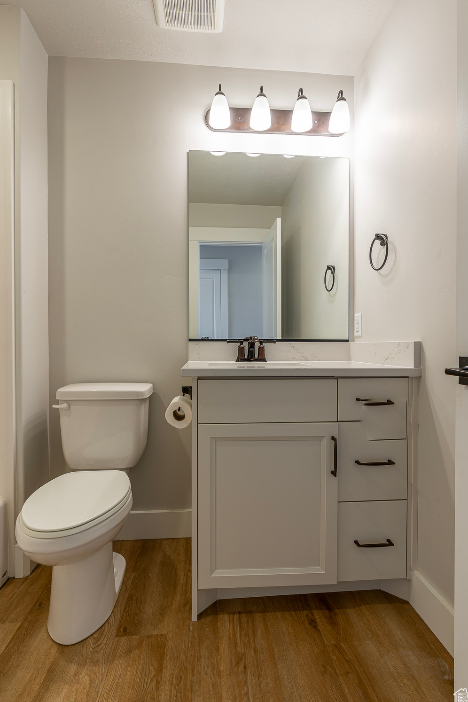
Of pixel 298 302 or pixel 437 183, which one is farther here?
pixel 298 302

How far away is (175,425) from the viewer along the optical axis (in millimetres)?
1443

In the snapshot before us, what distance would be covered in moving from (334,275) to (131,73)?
4.75 ft

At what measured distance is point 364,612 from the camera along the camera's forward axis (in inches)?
52.9

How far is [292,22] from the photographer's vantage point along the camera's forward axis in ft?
5.26

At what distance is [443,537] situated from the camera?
1.22 m

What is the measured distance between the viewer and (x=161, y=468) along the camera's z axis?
1891 millimetres

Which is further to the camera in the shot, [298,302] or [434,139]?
[298,302]

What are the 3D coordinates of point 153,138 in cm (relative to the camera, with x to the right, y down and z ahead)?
(-41, -107, 183)

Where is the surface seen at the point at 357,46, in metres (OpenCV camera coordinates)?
(0.59, -1.45, 1.73)

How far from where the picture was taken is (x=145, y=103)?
182 centimetres

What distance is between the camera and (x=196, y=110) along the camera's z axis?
6.06 ft

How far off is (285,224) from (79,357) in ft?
4.15

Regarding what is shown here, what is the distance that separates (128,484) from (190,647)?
56 centimetres

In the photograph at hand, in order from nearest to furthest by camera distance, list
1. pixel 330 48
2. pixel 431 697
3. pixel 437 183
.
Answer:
pixel 431 697
pixel 437 183
pixel 330 48

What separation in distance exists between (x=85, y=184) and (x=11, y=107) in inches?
15.7

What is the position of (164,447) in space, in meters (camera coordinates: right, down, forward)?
(-0.36, 0.50, 1.89)

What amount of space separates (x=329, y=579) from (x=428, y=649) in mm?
339

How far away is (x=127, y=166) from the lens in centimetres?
182

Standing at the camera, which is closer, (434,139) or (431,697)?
(431,697)

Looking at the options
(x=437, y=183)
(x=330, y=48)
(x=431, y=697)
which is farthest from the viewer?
(x=330, y=48)

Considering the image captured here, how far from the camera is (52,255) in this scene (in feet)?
5.98

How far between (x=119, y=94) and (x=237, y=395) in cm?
164
